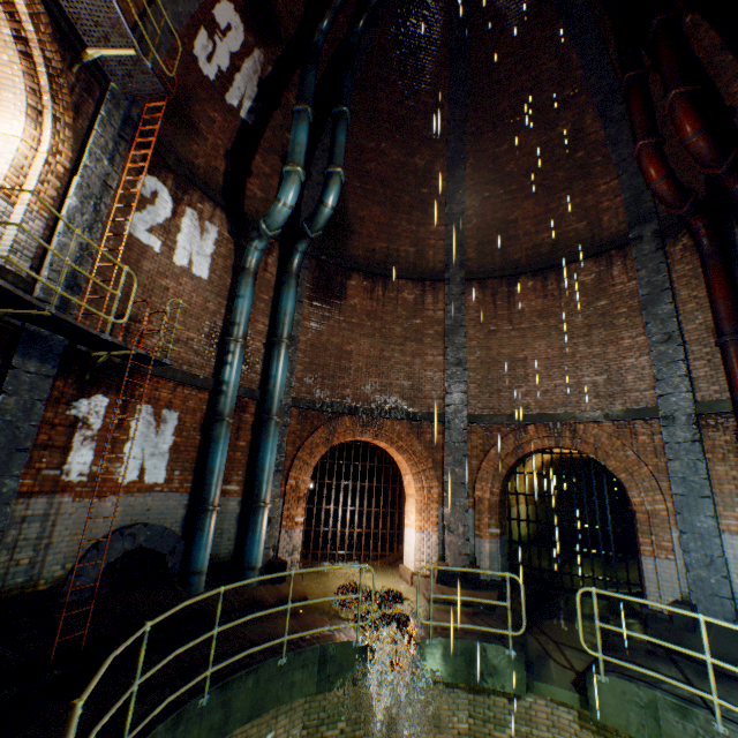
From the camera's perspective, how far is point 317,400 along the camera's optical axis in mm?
10984

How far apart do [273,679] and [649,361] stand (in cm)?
1071

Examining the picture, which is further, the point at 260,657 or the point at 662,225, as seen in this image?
the point at 662,225

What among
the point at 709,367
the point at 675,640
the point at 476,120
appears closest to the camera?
the point at 675,640

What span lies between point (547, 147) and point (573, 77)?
182 centimetres

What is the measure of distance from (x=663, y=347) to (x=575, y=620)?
7044 mm

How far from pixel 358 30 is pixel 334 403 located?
11.2 metres

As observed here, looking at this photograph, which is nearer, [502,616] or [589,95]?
[502,616]

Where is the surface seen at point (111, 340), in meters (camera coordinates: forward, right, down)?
(6.11, -4.26, -0.47)

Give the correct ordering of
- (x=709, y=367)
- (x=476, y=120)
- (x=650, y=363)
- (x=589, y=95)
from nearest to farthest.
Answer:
1. (x=709, y=367)
2. (x=650, y=363)
3. (x=589, y=95)
4. (x=476, y=120)

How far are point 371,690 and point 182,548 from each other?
4759 mm

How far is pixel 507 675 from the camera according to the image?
6648 mm

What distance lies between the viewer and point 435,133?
42.7ft

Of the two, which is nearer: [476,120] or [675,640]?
[675,640]

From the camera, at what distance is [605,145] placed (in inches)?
436

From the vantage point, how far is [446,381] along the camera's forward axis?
11789 mm

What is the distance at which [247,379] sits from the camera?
10.0 meters

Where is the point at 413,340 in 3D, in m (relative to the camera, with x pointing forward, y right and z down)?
(12.45, 1.50, -0.95)

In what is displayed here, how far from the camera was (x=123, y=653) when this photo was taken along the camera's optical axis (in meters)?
5.63

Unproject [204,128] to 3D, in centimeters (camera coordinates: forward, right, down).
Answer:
(968, -431, -631)

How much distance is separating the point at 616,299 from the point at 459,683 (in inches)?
399

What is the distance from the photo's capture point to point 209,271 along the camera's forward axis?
31.4 ft

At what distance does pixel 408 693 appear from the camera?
22.8 feet
